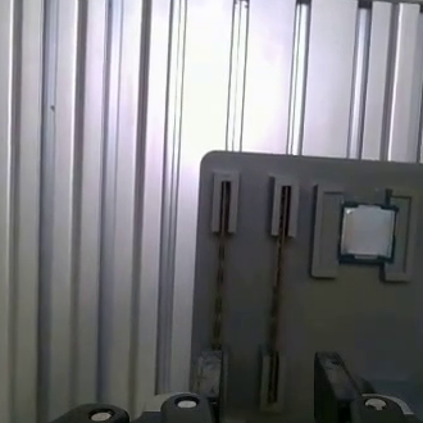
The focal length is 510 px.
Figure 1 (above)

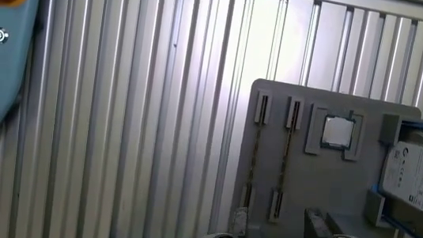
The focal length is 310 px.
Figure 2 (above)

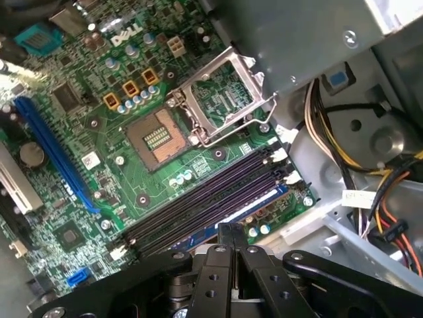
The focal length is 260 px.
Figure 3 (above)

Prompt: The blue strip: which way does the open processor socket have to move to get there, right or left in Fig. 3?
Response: Right

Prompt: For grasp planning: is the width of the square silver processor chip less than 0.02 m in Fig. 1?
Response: No

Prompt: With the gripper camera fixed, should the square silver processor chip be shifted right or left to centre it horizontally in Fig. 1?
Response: Left

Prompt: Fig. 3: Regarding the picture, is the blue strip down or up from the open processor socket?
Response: Down

